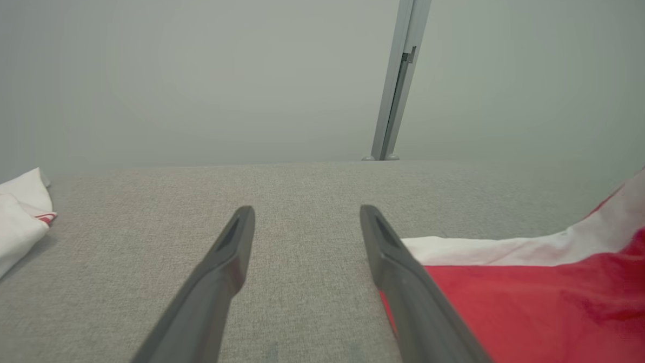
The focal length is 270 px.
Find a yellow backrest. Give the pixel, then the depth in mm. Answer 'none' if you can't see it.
none
Where in the image do you see a metal post, and how far from the camera (in mm)? Answer 'none' if you can't see it.
(x=400, y=69), 628 millimetres
Distance of point (x=146, y=159) from the lens in mm?
607 millimetres
